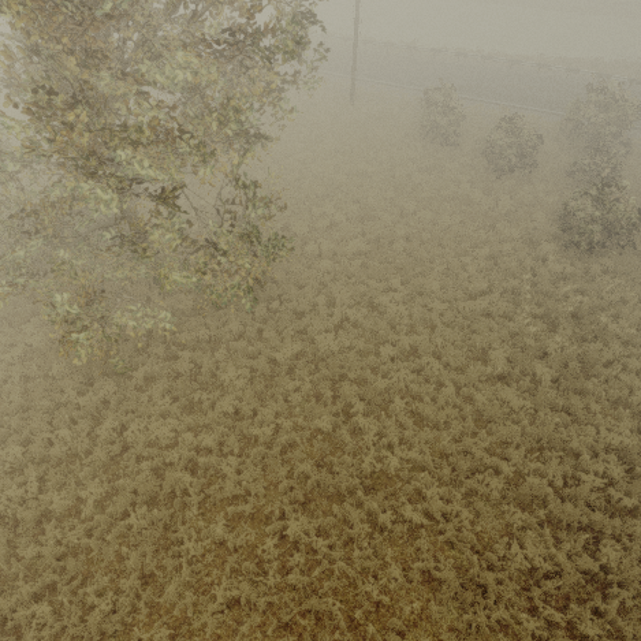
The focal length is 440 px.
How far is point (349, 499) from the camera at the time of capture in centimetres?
1067

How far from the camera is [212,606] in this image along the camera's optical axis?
8.91m

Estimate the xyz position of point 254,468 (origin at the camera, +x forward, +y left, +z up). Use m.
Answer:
(10.88, 1.62, -3.52)

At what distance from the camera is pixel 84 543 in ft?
31.9

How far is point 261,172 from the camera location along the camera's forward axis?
67.1 feet

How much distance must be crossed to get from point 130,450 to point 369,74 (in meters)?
30.9

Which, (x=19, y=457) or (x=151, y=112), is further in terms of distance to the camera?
(x=19, y=457)

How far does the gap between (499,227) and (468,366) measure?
7.39 metres

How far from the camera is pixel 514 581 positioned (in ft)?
32.1

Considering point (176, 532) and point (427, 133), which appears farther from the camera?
point (427, 133)

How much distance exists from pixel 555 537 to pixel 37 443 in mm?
12315

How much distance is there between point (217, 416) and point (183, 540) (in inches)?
122

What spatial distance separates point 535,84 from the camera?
99.6ft

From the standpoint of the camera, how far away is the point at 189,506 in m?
10.5

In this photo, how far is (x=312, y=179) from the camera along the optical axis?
20.0m

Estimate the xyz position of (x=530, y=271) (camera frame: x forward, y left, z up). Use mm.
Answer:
(16787, -7899, 1932)

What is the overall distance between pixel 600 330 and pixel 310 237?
10306mm

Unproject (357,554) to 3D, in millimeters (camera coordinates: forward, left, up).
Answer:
(9765, -748, -4880)

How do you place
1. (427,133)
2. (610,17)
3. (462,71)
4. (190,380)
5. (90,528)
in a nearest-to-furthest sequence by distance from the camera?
(90,528)
(190,380)
(427,133)
(462,71)
(610,17)

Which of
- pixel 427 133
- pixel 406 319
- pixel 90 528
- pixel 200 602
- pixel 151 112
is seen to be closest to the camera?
pixel 151 112

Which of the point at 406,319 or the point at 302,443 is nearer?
the point at 302,443
